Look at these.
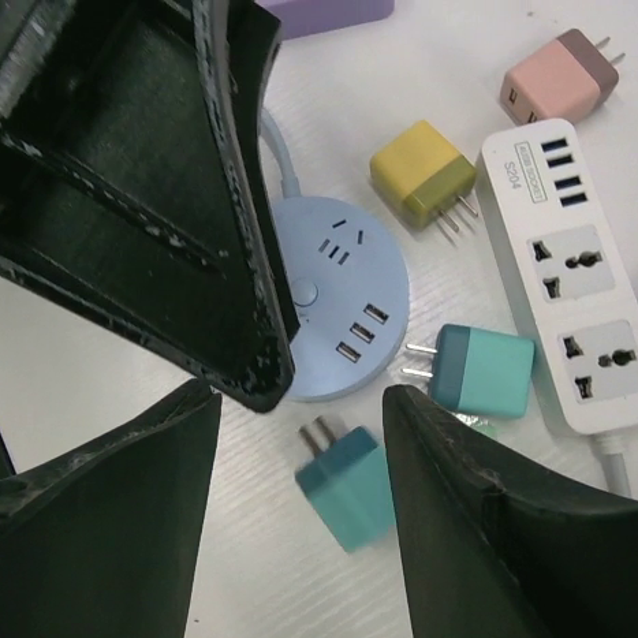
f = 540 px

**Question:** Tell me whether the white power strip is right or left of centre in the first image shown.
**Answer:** Right

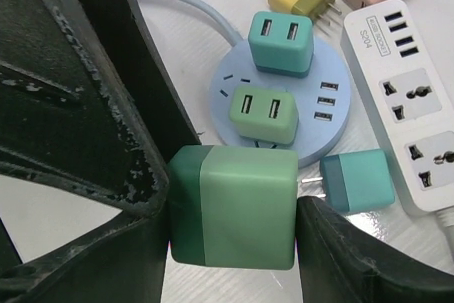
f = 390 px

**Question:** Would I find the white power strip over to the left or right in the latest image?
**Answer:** Right

